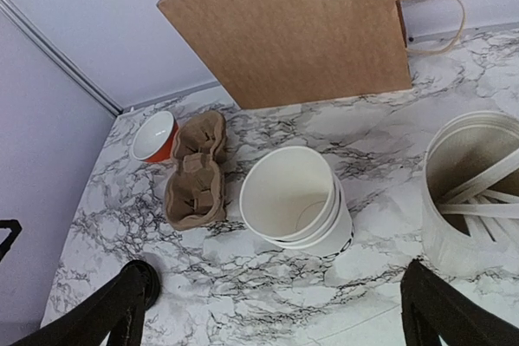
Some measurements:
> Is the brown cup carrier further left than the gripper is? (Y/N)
Y
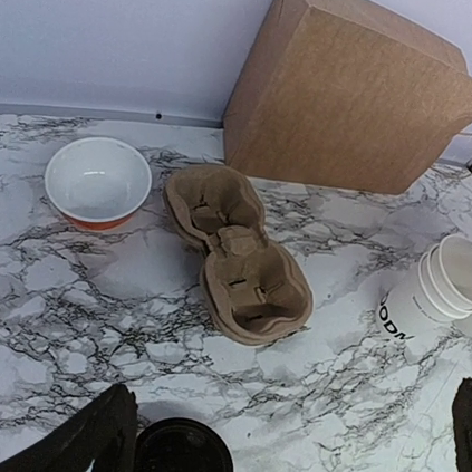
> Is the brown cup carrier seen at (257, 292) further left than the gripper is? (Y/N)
Y
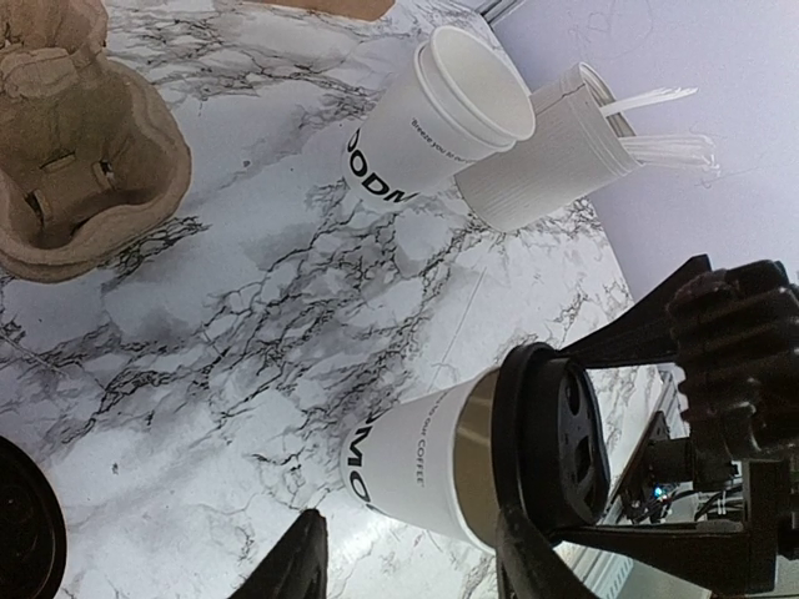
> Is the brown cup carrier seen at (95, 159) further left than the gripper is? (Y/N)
Y
